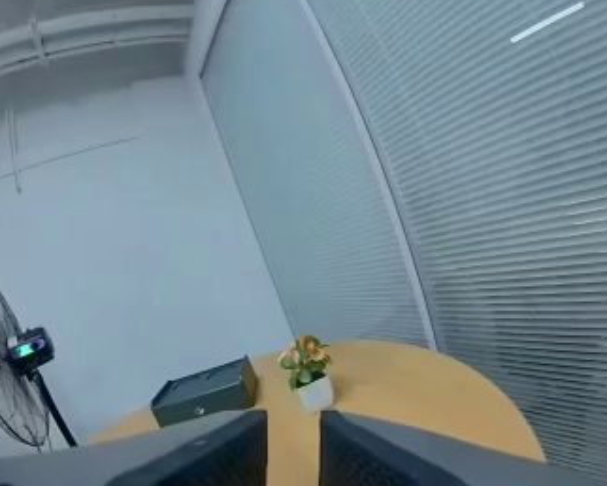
From where the picture was taken, the surface at 558,243 is about 0.53 metres away.
Depth-wise, of the surface at 82,294 and the surface at 293,451, the nearer is the surface at 293,451.
The range offset of the surface at 147,262 beyond the surface at 487,113 is 1.10 metres.
The camera's distance to the surface at 115,307 comes out to 1.57 metres.
